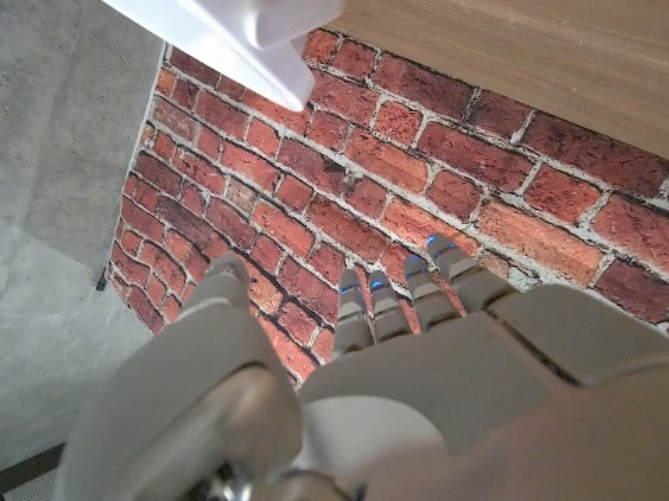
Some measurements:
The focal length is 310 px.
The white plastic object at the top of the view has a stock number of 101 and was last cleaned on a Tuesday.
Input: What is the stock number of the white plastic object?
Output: The stock number of the white plastic object is 101.
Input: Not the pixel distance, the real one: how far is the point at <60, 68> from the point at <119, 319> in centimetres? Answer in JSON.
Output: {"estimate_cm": 77.0}
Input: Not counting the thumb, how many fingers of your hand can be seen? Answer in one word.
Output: Four
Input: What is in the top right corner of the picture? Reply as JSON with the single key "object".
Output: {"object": "smooth light brown wood-look surface"}
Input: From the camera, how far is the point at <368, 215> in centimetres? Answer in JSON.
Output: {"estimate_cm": 58.5}
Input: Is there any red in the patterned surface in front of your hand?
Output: Yes, the patterned surface has a lot of red in it.
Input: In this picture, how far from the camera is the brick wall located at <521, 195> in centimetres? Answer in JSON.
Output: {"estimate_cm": 46.3}
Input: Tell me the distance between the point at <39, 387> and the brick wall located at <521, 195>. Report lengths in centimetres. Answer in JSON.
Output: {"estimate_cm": 147.5}
